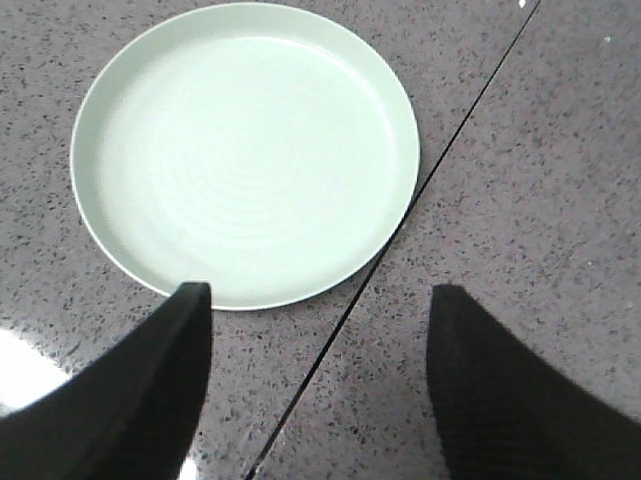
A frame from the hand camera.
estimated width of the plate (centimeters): 18.4
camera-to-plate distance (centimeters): 33.8
